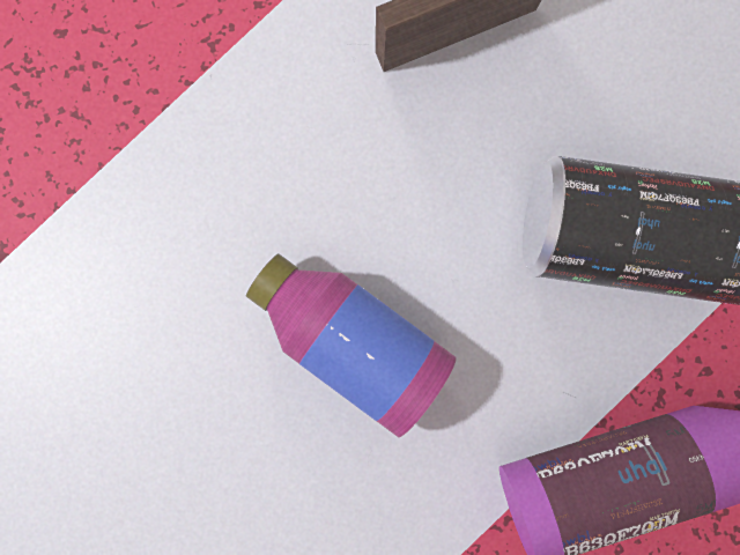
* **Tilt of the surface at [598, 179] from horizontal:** 33 degrees
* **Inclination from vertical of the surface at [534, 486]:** 45 degrees
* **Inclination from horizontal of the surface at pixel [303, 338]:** 27 degrees
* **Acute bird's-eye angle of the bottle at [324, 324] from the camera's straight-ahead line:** 54 degrees
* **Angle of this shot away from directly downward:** 2 degrees
